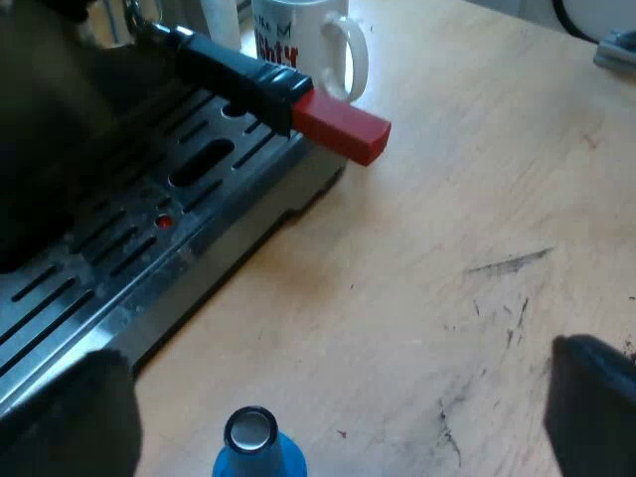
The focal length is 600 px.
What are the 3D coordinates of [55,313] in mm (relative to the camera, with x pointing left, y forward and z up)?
(146, 327, -32)

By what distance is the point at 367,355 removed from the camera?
1.242 ft

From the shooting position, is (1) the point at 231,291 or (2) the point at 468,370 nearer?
(2) the point at 468,370

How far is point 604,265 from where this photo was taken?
42.7cm

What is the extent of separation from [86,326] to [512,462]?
24.4 centimetres

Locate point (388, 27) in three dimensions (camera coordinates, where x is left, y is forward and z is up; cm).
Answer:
(-6.4, 62.4, 23.3)

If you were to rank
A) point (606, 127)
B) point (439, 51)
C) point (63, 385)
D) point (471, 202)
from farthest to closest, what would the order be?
point (439, 51), point (606, 127), point (471, 202), point (63, 385)

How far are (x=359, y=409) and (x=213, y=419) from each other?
0.279 ft

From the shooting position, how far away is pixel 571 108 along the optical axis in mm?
540

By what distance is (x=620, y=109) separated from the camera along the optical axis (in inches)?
21.26

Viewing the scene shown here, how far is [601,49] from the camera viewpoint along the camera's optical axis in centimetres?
57.2

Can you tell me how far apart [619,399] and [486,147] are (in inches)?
17.19

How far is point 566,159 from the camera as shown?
49.8 centimetres

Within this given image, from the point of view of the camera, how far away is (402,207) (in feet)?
1.512

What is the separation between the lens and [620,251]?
1.428 ft

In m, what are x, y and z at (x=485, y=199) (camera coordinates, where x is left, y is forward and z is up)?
(-0.123, 0.468, 0.042)

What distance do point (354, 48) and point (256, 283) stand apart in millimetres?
204

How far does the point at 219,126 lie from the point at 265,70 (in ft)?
0.441

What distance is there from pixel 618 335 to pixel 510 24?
376 millimetres

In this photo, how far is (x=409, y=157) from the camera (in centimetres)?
49.7

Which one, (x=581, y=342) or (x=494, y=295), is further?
(x=494, y=295)

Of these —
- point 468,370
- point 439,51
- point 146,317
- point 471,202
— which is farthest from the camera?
point 439,51

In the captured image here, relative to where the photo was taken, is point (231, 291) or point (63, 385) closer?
point (63, 385)
